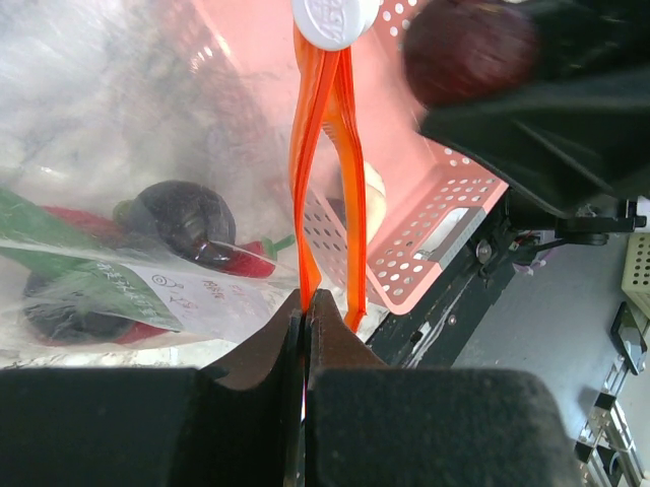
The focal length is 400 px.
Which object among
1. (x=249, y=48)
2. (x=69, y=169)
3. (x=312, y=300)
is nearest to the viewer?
(x=312, y=300)

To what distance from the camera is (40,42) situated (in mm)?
244

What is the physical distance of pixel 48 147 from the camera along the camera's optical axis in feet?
0.815

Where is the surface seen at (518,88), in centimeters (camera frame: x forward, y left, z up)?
(14.6, -7.0, 5.9)

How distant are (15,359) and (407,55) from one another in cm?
28.2

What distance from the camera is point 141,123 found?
27.8cm

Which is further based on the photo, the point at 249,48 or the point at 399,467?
the point at 249,48

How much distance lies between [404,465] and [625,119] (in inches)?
6.26

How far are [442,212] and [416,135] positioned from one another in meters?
0.093

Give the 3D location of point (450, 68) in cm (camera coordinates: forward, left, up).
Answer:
(14.0, -4.3, 6.4)

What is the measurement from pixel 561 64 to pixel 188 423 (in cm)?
16.3

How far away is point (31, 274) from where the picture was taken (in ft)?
0.787

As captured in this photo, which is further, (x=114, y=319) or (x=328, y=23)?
(x=114, y=319)

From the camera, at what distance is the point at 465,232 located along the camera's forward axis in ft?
1.186

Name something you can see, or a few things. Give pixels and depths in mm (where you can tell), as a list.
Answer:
- red chili [239,261]
- white slider [335,18]: 94 mm

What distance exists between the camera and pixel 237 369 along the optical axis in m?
0.075

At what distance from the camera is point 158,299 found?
0.878 feet

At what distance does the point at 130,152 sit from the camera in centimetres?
27.5
